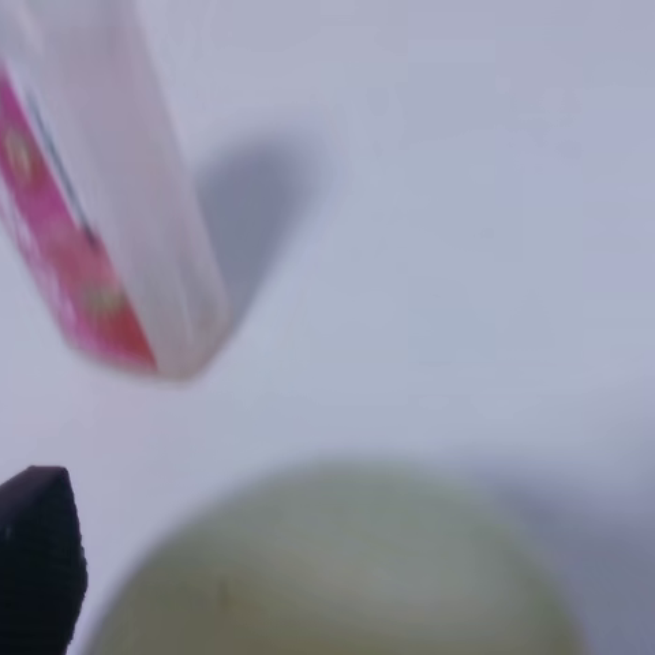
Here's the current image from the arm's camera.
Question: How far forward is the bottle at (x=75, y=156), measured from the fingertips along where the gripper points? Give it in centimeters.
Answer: 12.8 cm

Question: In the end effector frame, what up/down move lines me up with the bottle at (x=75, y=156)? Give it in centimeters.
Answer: up by 3.2 cm

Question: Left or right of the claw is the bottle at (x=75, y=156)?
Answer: left

